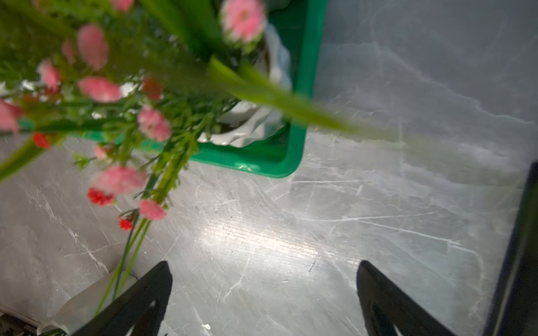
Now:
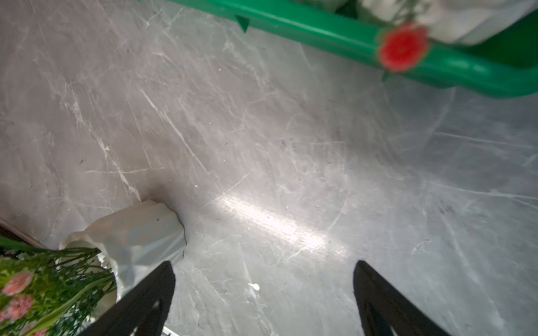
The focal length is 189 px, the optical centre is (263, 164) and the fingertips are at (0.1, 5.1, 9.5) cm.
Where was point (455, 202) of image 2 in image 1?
[323, 231]
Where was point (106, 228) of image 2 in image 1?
[70, 310]
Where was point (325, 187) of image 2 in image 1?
[233, 236]
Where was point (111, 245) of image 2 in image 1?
[73, 324]
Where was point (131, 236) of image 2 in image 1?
[92, 310]
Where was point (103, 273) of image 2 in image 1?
out of view
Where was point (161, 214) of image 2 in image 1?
[123, 281]
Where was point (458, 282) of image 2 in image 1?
[344, 292]
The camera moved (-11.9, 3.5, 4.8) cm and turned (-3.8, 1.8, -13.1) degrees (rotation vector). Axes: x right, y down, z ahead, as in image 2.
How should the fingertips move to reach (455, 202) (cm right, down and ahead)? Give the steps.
In image 1: (323, 231)
Lens distortion: small
Corrected for the turn = (323, 231) rotated by (3.8, -1.8, 13.1) degrees = (301, 228)
Shift in x = 301 − 455 = -154 px
Pixels from centre = 301 − 263 = 38 px
Depth = (focal length × move right − pixels from centre × move ahead) / shift = (189 × (-11.9) − 38 × 4.8) / (-154) = (-2249.1 − 182.4) / (-154) = -2431.5 / (-154) = 15.8 cm
Right of the camera ≈ 16.1 cm
Down from the camera ≈ 3.0 cm
Offset = (right, down, depth) − fingertips = (16.1, 3.0, 15.8) − (0.1, 5.1, 9.5) = (16.0, -2.1, 6.3) cm
Would closing now pinch that exact spot? no
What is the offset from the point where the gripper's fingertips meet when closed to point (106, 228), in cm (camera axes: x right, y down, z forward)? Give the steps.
In image 1: (70, 310)
Lens distortion: small
Corrected for the turn = (70, 310) rotated by (3.8, -1.8, 13.1) degrees = (39, 249)
Shift in x = 39 − 106 = -67 px
Pixels from centre = 39 − 263 = -224 px
Depth = (focal length × move right − pixels from centre × move ahead) / shift = (189 × (-11.9) − (-224) × 4.8) / (-67) = (-2249.1 − (-1075.2)) / (-67) = -1173.9 / (-67) = 17.5 cm
Right of the camera ≈ -14.6 cm
Down from the camera ≈ 5.6 cm
Offset = (right, down, depth) − fingertips = (-14.6, 5.6, 17.5) − (0.1, 5.1, 9.5) = (-14.7, 0.5, 8.0) cm
Would closing now pinch that exact spot? no
